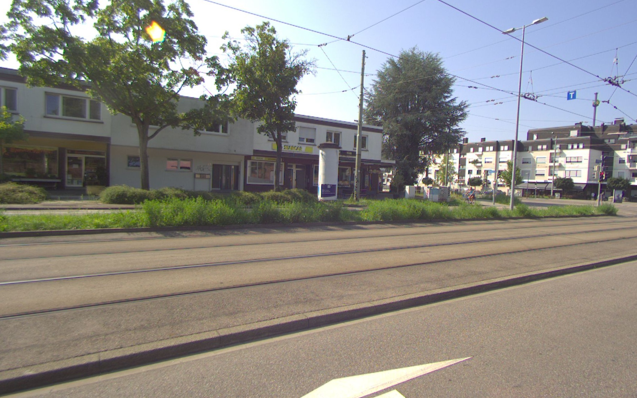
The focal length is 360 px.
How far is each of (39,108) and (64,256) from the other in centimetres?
2087

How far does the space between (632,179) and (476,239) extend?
82.6m

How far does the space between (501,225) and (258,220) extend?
9703 mm

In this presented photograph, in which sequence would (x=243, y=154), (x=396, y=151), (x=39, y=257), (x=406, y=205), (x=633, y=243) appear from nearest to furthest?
(x=39, y=257), (x=633, y=243), (x=406, y=205), (x=243, y=154), (x=396, y=151)

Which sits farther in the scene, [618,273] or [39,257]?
[618,273]

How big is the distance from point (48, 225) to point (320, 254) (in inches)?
253

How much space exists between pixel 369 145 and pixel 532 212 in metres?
18.3

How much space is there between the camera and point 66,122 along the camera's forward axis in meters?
22.3

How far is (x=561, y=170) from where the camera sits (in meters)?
76.8

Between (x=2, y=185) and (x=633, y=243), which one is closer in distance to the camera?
(x=633, y=243)

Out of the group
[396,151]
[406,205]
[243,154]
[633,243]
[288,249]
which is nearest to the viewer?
[288,249]

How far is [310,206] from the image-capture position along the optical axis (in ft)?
42.8

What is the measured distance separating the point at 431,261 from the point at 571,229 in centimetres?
1013

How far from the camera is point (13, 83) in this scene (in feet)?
68.2

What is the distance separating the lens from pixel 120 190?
17525mm

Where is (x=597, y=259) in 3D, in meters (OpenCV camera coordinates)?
(6.52, 1.35, 8.35)

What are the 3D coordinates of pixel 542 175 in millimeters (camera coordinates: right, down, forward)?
(49984, -5052, 79461)

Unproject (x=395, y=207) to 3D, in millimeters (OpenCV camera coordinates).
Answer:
(3098, 330, 14401)

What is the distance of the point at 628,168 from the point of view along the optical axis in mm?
71933

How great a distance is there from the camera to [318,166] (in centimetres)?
2514

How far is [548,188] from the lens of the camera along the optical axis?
238 feet

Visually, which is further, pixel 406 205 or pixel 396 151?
pixel 396 151

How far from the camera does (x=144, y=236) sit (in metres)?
8.41
